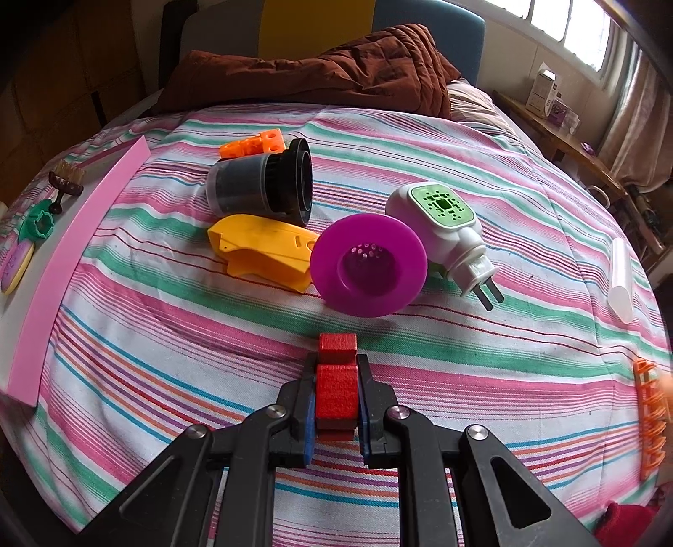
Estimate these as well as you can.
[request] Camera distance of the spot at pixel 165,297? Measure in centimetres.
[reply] Approx. 13.4 centimetres.
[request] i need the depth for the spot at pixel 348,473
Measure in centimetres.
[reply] Approx. 9.5 centimetres.
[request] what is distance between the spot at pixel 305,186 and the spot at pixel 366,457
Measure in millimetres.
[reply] Approx. 150 millimetres.
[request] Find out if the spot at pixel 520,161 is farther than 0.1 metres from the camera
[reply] Yes.
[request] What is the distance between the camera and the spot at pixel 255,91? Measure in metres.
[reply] Approx. 0.282 metres.
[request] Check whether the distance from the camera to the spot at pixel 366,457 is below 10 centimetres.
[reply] Yes.
